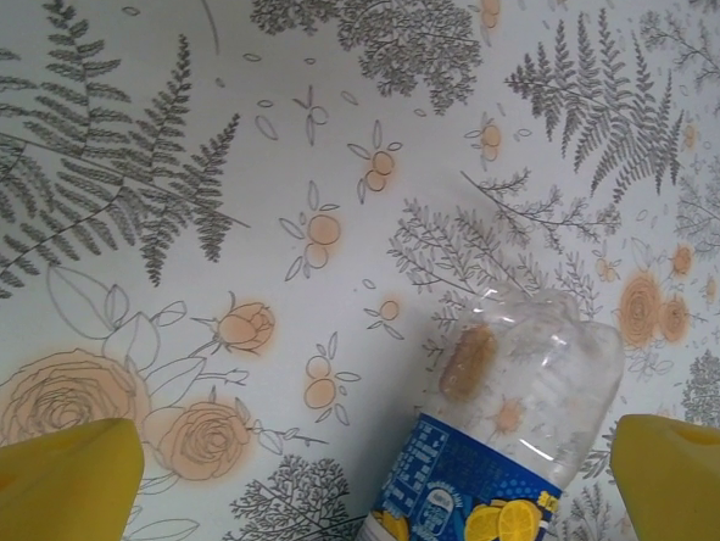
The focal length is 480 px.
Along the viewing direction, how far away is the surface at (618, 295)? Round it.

Close to 11 in.

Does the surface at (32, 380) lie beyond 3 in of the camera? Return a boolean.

True

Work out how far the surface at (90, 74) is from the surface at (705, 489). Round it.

The distance is about 7 in.

